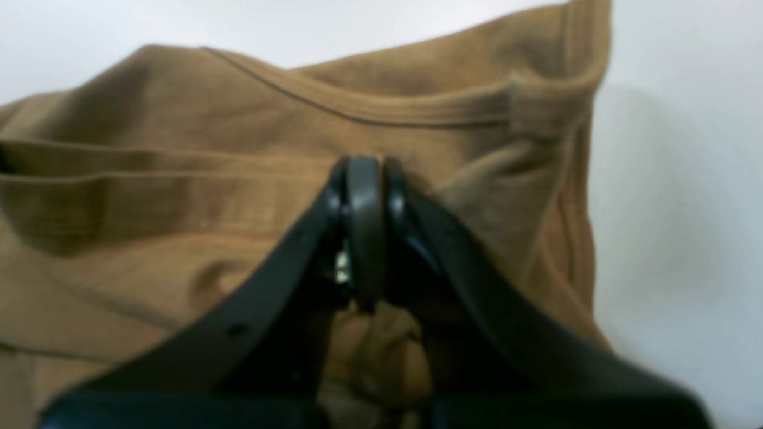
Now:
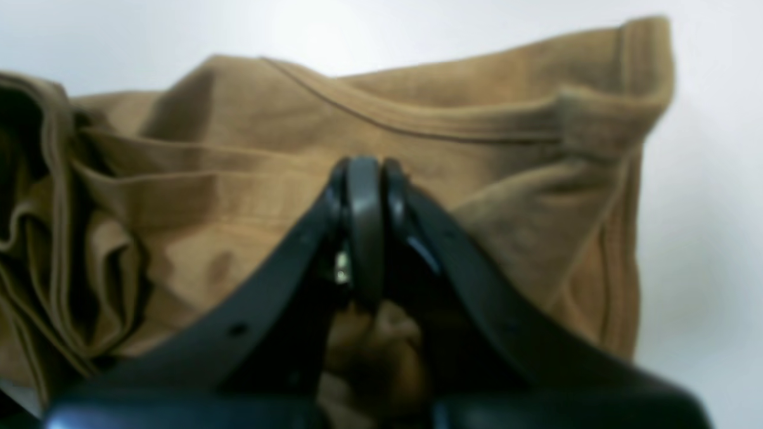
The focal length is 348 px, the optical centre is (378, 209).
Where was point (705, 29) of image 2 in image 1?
out of view
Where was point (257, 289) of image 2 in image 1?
on the gripper
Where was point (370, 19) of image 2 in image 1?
out of view
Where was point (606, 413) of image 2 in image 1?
on the gripper
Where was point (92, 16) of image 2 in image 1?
out of view
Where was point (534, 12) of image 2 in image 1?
out of view
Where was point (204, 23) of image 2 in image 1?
out of view
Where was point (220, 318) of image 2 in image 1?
on the gripper
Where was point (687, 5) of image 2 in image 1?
out of view
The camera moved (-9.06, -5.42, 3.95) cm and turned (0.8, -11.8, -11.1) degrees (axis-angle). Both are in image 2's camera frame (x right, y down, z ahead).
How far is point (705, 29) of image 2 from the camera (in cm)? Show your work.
In image 1: out of view, so can't triangulate
Depth by eye ≈ 12.0 cm
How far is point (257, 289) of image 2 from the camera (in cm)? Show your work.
In image 1: it moves with the camera, so can't triangulate
Depth by eye ≈ 6.7 cm
